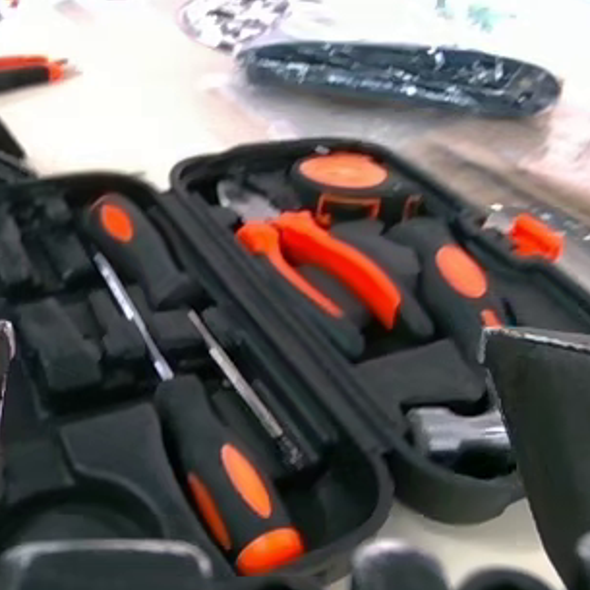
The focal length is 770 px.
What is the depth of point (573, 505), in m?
0.082
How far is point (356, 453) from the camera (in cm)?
25.5
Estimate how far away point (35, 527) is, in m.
0.235
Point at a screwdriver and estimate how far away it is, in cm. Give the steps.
Position in the image: (118, 227)
Edge pixels: (119, 272), (159, 235)
Apparent size = sqrt((159 - 119)^2 + (272 - 235)^2) = 54 px
True size: about 2.6 cm
Depth = focal length * true size / apparent size = 770 * 2.6 / 54 = 37.1 cm
